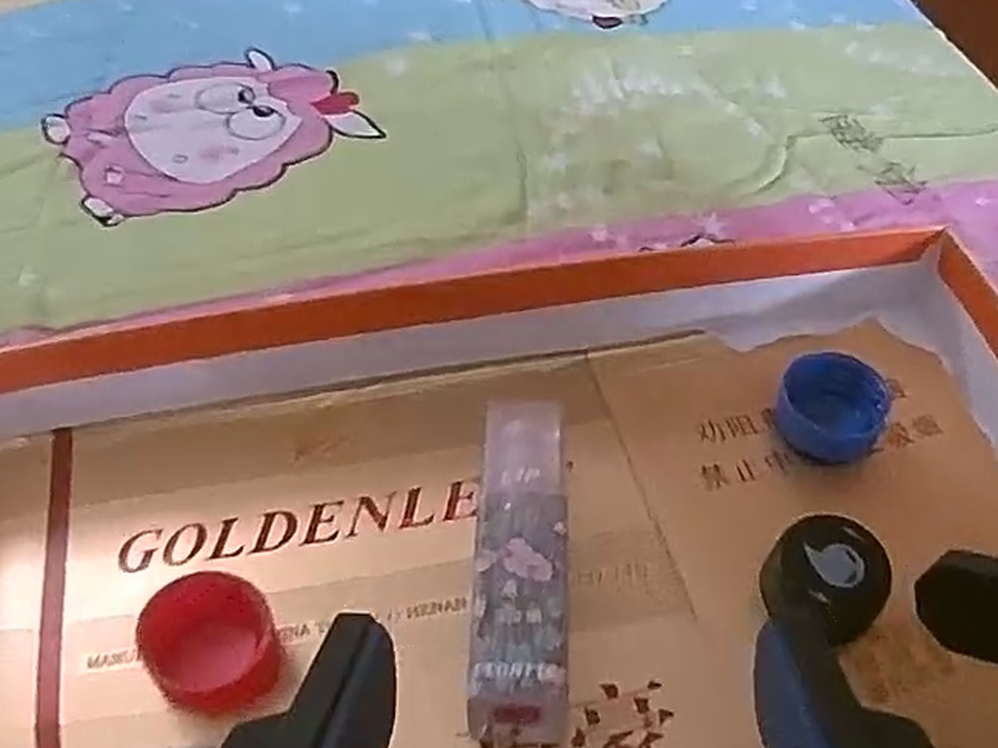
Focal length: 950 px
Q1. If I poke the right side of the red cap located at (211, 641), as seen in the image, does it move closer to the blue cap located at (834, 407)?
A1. no

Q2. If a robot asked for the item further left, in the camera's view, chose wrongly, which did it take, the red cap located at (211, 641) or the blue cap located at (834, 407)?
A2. the blue cap

